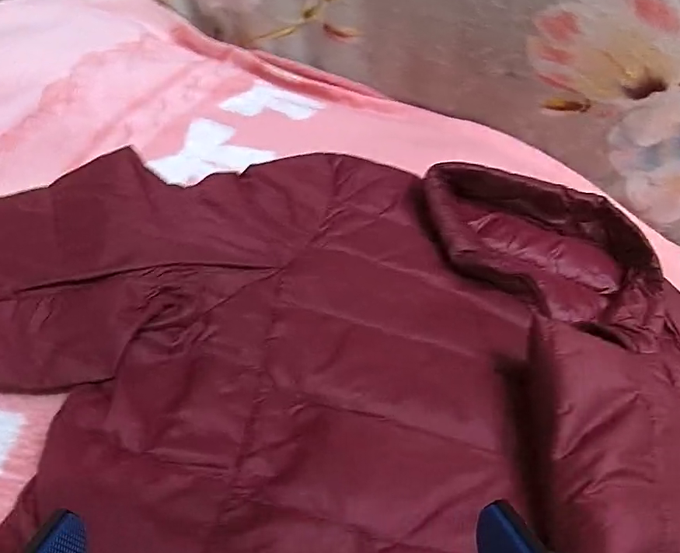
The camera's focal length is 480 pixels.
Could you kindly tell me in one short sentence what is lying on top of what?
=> A maroon jacket is lying on a pink blanket.
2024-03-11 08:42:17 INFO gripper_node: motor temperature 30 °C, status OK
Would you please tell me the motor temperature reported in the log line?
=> 30 °C
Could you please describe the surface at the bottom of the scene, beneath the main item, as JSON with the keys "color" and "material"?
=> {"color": "pink and white", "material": "fabric"}
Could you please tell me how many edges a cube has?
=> 12 edges
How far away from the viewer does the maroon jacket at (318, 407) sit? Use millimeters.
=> 210
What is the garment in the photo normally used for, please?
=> Keeping the wearer warm
